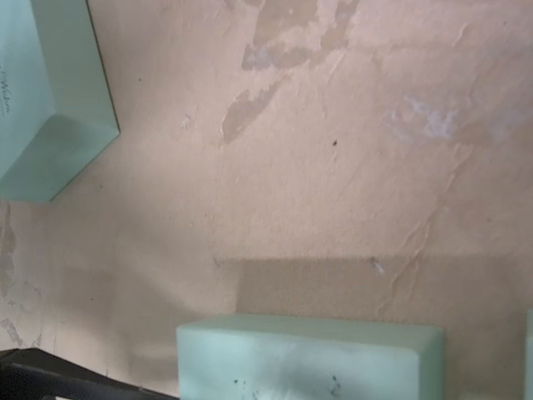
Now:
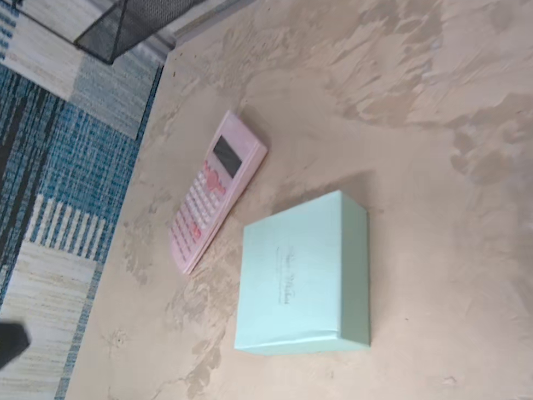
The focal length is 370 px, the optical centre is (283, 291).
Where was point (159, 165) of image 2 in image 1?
out of view
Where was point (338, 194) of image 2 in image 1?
out of view
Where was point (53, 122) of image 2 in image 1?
out of view
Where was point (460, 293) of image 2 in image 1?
[174, 18]
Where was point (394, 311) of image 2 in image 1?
[129, 77]
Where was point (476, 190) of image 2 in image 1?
out of view
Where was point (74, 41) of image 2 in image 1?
out of view
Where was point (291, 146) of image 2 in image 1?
out of view
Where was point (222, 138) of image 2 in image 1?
out of view
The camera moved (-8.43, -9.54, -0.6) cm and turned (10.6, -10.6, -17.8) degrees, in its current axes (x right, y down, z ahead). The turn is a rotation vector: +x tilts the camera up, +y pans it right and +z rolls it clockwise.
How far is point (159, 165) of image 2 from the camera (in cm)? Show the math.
Same point in image 1: out of view, so can't triangulate
Estimated depth ≈ 52.1 cm
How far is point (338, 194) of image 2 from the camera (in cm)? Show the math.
Same point in image 1: out of view, so can't triangulate
Estimated depth ≈ 24.1 cm
